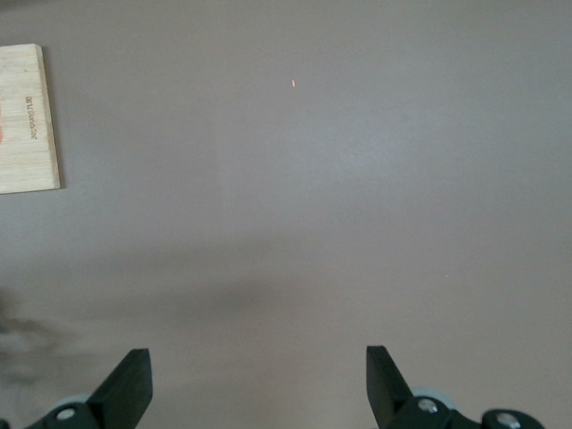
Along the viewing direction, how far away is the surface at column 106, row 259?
64.4 centimeters
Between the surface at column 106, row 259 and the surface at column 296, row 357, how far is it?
38.1 centimeters
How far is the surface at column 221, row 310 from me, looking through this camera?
64.5 centimeters
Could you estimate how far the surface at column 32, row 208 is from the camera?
64.0 centimeters
